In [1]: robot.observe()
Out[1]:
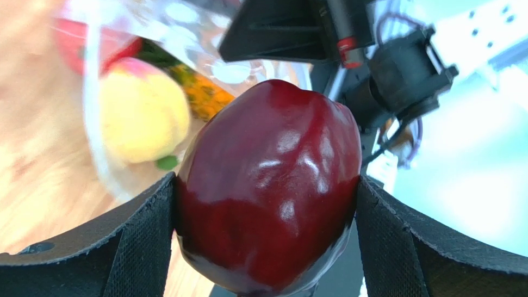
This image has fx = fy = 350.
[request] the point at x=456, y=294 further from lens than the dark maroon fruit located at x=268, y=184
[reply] no
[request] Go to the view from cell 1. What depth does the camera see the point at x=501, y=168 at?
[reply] Close to 0.576 m.
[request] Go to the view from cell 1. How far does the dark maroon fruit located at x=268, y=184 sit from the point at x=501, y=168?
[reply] Approximately 0.608 m.
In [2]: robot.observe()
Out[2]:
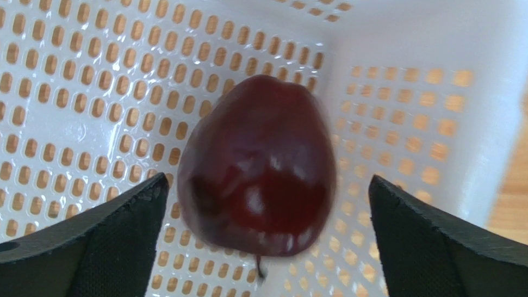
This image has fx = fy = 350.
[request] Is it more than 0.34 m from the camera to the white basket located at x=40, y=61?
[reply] no
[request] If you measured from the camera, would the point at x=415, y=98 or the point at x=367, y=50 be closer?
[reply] That's the point at x=415, y=98.
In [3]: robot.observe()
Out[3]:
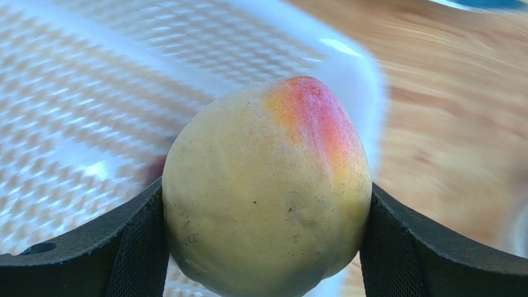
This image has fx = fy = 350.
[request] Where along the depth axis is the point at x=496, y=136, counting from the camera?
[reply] It's roughly 0.417 m from the lens.
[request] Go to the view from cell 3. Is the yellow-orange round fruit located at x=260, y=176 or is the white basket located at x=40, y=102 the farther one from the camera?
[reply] The white basket is further.
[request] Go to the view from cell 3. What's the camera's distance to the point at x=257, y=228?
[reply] The point at x=257, y=228 sits about 0.104 m away.
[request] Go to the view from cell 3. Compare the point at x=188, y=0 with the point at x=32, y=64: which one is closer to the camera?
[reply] The point at x=188, y=0 is closest.
